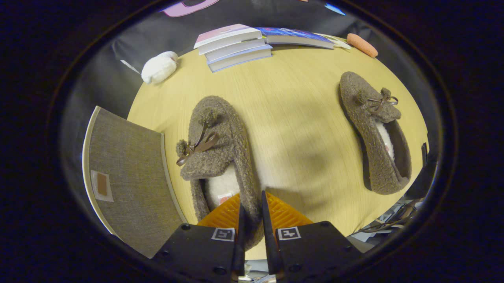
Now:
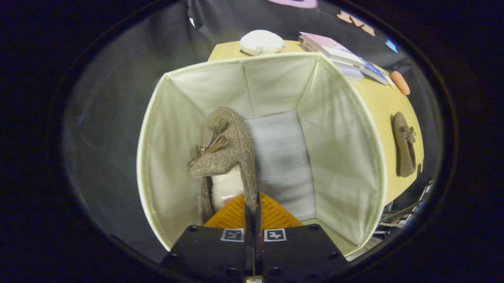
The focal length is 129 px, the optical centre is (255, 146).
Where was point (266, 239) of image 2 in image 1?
on the gripper
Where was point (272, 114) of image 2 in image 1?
hidden
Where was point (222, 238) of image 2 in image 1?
on the gripper
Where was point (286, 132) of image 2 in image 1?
hidden
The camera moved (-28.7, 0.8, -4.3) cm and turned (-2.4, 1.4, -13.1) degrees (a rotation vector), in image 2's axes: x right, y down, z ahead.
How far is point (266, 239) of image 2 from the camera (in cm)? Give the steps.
In image 1: it moves with the camera, so can't triangulate
Depth ≈ 5.7 cm
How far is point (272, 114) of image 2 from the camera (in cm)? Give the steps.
In image 1: hidden, so can't triangulate
Depth ≈ 25.1 cm
